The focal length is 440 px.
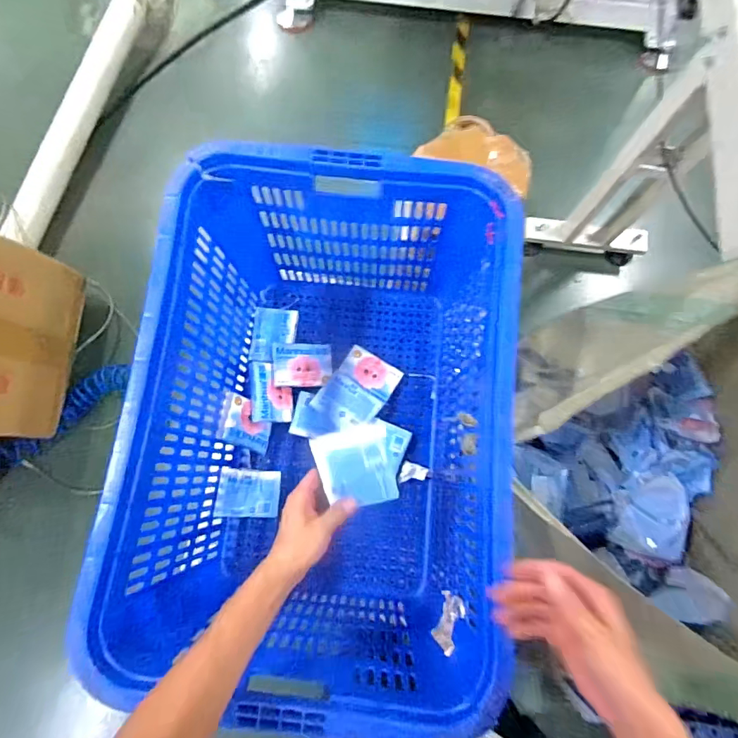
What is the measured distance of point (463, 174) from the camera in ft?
2.161

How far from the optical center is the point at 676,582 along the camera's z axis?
767 mm

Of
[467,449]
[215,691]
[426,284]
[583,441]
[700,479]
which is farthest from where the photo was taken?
[426,284]

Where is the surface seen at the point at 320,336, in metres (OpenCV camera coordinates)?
(-0.111, -0.074, 1.023)

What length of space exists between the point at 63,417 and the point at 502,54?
2.511 m

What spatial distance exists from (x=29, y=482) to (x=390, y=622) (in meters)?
1.476

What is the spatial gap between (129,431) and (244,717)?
1.185 ft

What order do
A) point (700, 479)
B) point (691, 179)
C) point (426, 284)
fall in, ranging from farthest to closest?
point (691, 179) > point (426, 284) > point (700, 479)

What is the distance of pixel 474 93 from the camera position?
7.124ft

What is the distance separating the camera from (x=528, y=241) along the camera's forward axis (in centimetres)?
174.9

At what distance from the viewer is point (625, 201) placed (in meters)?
1.558

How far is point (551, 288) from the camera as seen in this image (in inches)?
72.70

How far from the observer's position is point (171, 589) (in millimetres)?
703

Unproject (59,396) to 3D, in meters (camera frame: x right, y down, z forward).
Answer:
(-1.016, 0.089, 1.461)

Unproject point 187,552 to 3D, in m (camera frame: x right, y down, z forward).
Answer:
(-0.315, 0.318, 0.772)

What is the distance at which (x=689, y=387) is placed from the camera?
78.4 cm

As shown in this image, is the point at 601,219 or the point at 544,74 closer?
the point at 601,219

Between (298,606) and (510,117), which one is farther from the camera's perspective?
(510,117)

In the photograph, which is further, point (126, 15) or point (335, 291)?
point (126, 15)

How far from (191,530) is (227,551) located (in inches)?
6.02

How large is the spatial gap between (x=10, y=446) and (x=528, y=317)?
197.1cm

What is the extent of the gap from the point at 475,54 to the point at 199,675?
2651 millimetres

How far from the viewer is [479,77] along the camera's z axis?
85.76 inches
